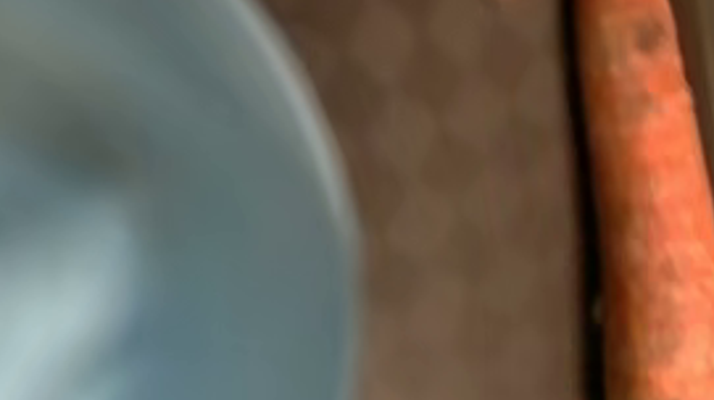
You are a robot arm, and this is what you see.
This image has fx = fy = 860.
* **greater camera distance (the point at 230,238, the point at 433,153):** the point at 433,153
* **the point at 93,214 distance from the point at 143,30:** 3 cm
* **the point at 93,214 depth (from camera):** 14 cm
* **farther target (the point at 143,30, the point at 525,80):** the point at 525,80
* **the point at 164,56 vs the point at 467,111 nearer:** the point at 164,56
